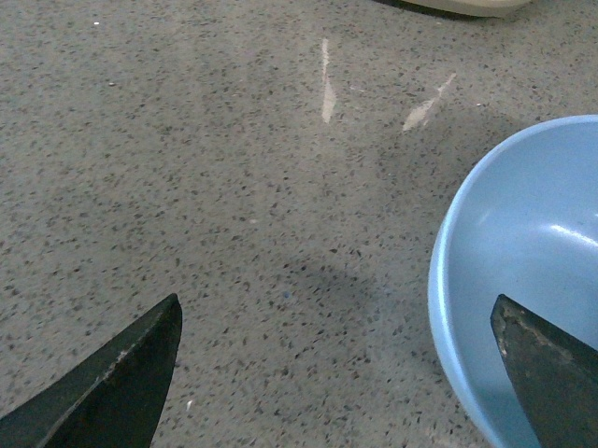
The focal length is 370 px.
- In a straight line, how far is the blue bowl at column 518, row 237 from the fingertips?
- ~11.2 centimetres.
